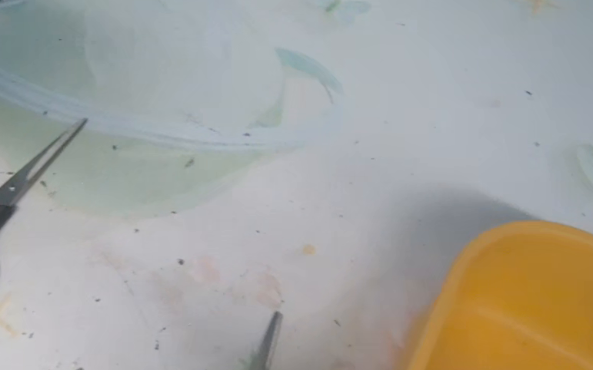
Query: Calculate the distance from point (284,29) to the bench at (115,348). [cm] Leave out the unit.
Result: 24.6
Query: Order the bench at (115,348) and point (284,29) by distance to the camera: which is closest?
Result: bench at (115,348)
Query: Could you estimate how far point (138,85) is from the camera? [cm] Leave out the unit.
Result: 34.0
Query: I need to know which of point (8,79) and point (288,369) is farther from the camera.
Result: point (8,79)
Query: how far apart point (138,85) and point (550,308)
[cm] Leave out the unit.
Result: 25.7
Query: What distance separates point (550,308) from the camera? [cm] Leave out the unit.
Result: 30.2
